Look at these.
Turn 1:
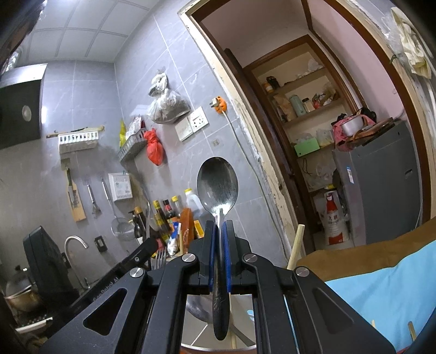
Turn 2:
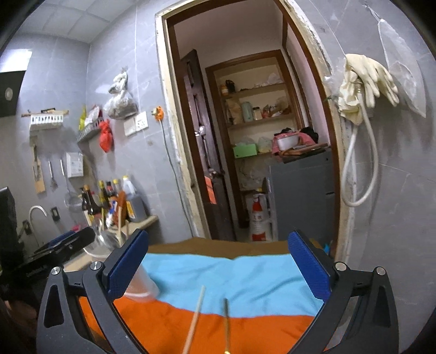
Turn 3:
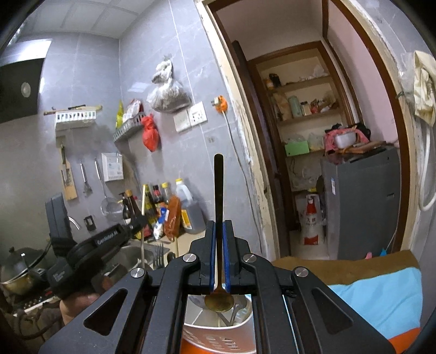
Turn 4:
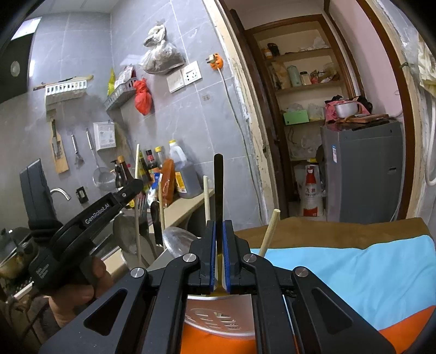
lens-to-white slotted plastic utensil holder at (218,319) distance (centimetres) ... 11.8
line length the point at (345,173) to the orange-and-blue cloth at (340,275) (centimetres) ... 78.7
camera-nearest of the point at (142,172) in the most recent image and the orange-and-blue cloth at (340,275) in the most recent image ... orange-and-blue cloth at (340,275) in the most recent image
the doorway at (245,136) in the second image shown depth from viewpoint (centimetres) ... 191.8
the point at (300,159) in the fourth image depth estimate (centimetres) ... 163.7
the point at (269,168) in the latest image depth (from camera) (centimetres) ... 61.8
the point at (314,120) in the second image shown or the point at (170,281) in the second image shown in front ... point at (170,281) in the second image shown
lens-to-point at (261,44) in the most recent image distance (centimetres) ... 137.3
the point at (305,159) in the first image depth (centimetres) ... 160.0
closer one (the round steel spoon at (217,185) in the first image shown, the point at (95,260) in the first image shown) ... round steel spoon at (217,185) in the first image shown
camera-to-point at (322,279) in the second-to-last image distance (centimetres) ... 24.6
